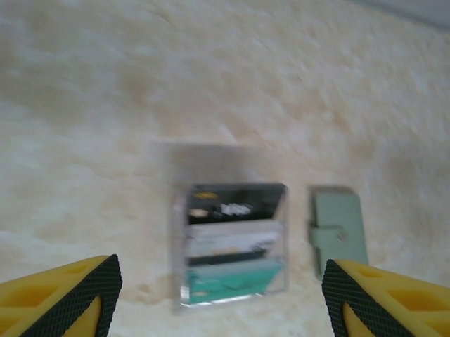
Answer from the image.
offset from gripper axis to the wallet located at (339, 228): right 0.143 metres, down 0.138 metres
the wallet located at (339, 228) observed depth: 0.335 metres
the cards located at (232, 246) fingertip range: 0.160 metres
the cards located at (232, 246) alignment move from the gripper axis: right 0.009 metres, down 0.099 metres
